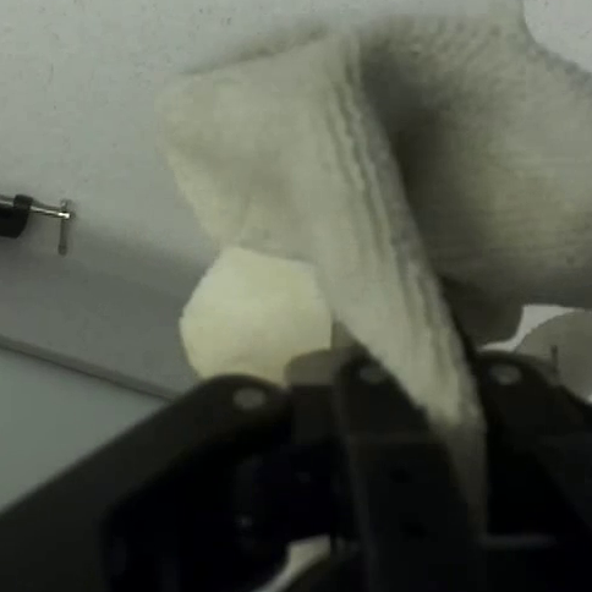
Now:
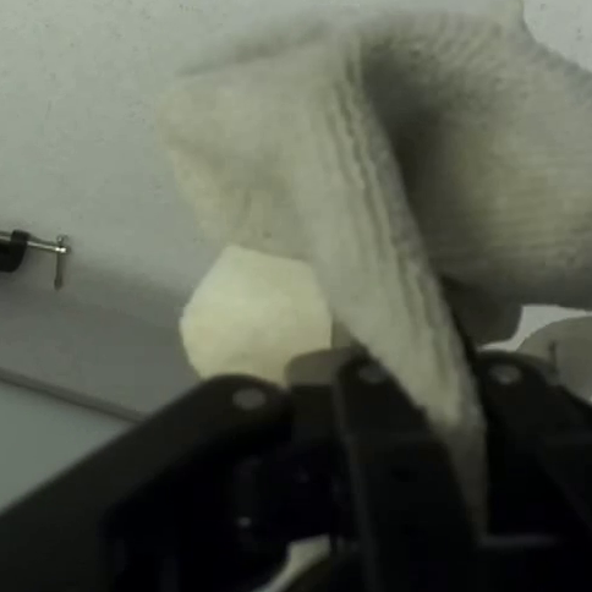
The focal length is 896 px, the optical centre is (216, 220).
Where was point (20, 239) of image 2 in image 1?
[23, 203]
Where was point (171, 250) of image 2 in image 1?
[178, 215]
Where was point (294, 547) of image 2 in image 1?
on the gripper
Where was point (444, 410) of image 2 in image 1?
on the gripper
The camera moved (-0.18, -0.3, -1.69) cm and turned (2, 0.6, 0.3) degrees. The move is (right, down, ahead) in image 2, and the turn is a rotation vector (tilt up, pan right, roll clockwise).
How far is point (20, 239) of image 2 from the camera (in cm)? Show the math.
In image 1: (23, 203)
Lens distortion: small
Corrected for the turn = (23, 203) rotated by (-2, -0.6, -0.3) degrees = (13, 235)
Shift in x = 13 - 20 = -7 px, too small to triangulate
Estimated depth ≈ 72.7 cm
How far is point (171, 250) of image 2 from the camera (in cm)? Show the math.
In image 1: (178, 215)
Lens distortion: small
Corrected for the turn = (178, 215) rotated by (-2, -0.6, -0.3) degrees = (169, 247)
Shift in y = 247 - 250 = -3 px, too small to triangulate
Estimated depth ≈ 71.8 cm
